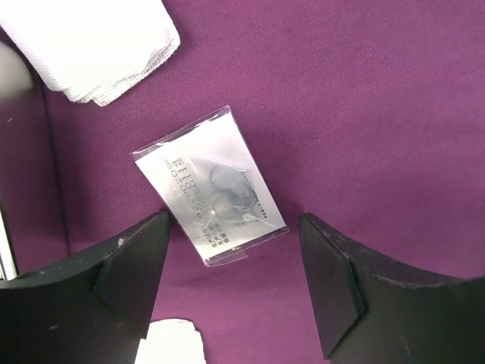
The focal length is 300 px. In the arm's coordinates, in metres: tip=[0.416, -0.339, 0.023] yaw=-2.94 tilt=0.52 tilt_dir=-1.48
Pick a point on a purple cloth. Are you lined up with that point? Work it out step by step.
Purple cloth: at (354, 98)
Spot straight below the gripper: (233, 217)
Error right in the image ≈ 0.055 m
Error up in the image ≈ 0.058 m
Image right, in the arm's axes = (cos(yaw), sin(yaw)) = (cos(-2.94), sin(-2.94)) = (-0.980, -0.200)
Image up, in the arm's axes = (-sin(yaw), cos(yaw)) = (0.200, -0.980)
Move = error right · image right + error up · image up = 0.055 · (-0.980, -0.200) + 0.058 · (0.200, -0.980) = (-0.042, -0.068) m
Goal = tip + move = (0.416, -0.339) + (-0.042, -0.068) = (0.374, -0.407) m
Distance to move = √((-0.042)² + (-0.068)²) = 0.080 m
Lined up (within 0.02 m)? 0.080 ≥ 0.02, so no
